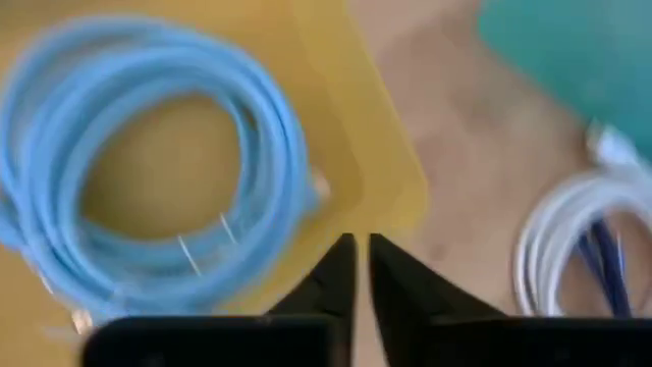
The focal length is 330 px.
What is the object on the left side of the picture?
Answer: A coiled blue cable
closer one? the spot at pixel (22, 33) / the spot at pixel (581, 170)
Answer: spot at pixel (22, 33)
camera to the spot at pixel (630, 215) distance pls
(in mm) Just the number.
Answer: 236
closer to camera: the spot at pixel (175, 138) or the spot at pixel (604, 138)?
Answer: spot at pixel (175, 138)
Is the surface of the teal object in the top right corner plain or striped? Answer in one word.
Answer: Plain
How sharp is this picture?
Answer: The picture is blurry, with soft edges throughout.
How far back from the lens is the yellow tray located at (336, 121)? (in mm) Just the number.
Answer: 199
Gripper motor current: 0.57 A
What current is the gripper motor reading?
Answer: The gripper motor current reads 0.57 A.
